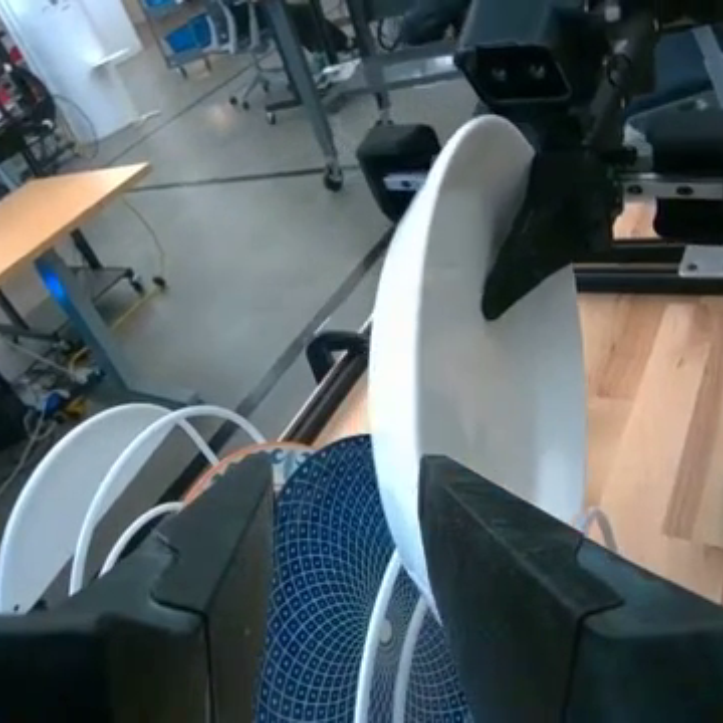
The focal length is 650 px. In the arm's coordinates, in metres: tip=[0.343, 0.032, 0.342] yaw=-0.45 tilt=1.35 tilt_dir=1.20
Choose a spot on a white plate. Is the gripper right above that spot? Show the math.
White plate: pixel (476, 382)
Going straight down, the gripper lands: below the picture
Offset right in the picture ≈ 0.042 m
Offset up in the picture ≈ 0.158 m
Picture right, in the arm's axes = (cos(yaw), sin(yaw)) = (cos(-0.45), sin(-0.45)) = (0.900, -0.435)
Picture up, in the arm's axes = (-sin(yaw), cos(yaw)) = (0.435, 0.900)
Move = offset right × picture right + offset up × picture up = 0.042 × (0.900, -0.435) + 0.158 × (0.435, 0.900) = (0.107, 0.124) m
New position = tip + move = (0.343, 0.032) + (0.107, 0.124) = (0.450, 0.156) m
Distance to move = √(0.107² + 0.124²) = 0.164 m
Lined up (within 0.02 m)? 0.164 ≥ 0.02, so no
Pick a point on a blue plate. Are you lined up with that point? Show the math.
Blue plate: pixel (334, 545)
Going straight down, the gripper lands: below the picture
Offset right in the picture ≈ -0.048 m
Offset up in the picture ≈ 0.154 m
Picture right, in the arm's axes = (cos(yaw), sin(yaw)) = (cos(-0.45), sin(-0.45)) = (0.900, -0.435)
Picture up, in the arm's axes = (-sin(yaw), cos(yaw)) = (0.435, 0.900)
Move = offset right × picture right + offset up × picture up = -0.048 × (0.900, -0.435) + 0.154 × (0.435, 0.900) = (0.024, 0.159) m
New position = tip + move = (0.343, 0.032) + (0.024, 0.159) = (0.367, 0.191) m
Distance to move = √(0.024² + 0.159²) = 0.161 m
Lined up (within 0.02 m)? 0.161 ≥ 0.02, so no
